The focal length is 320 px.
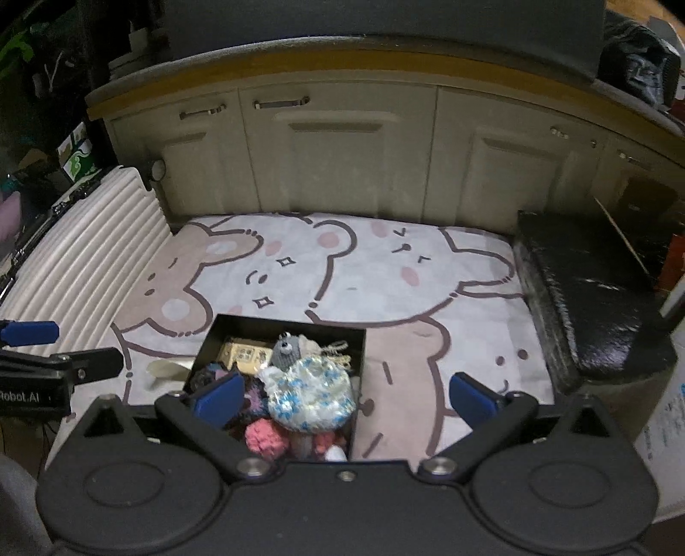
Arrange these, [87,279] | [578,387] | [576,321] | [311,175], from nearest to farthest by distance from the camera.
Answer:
[578,387] < [576,321] < [87,279] < [311,175]

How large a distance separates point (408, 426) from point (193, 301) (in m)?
0.390

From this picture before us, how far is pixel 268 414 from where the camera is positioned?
1.036 ft

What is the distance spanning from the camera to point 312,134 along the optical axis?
51.6 centimetres

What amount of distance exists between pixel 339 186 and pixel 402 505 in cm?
60.1

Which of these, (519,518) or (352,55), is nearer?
(519,518)

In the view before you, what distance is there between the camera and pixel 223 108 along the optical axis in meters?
0.484

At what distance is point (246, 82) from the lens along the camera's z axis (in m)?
0.434

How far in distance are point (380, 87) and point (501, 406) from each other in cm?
50.8

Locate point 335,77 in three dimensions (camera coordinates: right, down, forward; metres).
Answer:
(-0.023, -0.348, 0.420)

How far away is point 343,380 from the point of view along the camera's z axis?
322 mm

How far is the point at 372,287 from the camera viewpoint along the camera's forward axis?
1.664 ft

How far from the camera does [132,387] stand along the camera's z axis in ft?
1.235

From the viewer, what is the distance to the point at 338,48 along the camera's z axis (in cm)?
36.3

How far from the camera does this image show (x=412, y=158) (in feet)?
1.729

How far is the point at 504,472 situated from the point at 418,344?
15.23 inches

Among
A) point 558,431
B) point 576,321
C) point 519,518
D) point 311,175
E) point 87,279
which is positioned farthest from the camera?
point 311,175

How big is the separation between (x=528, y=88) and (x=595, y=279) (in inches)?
12.73

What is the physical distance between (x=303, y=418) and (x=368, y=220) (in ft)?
1.456

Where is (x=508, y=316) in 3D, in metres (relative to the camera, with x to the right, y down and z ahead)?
(0.253, 0.032, 0.463)

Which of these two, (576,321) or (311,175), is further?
(311,175)

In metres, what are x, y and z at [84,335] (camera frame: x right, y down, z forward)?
(-0.465, 0.068, 0.415)

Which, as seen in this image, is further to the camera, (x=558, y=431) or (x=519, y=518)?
(x=558, y=431)
